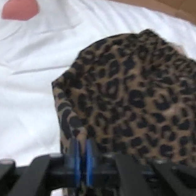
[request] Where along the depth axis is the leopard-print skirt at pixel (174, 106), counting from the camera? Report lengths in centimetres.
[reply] 33 centimetres.
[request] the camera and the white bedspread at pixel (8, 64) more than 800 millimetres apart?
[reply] No.
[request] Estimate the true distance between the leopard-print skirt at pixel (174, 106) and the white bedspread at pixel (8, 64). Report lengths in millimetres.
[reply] 257 millimetres or so.
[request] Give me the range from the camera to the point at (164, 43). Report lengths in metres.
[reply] Looks like 0.39 metres.
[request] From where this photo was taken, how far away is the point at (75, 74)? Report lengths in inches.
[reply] Close to 13 inches.
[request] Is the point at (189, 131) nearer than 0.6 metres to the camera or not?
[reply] Yes.
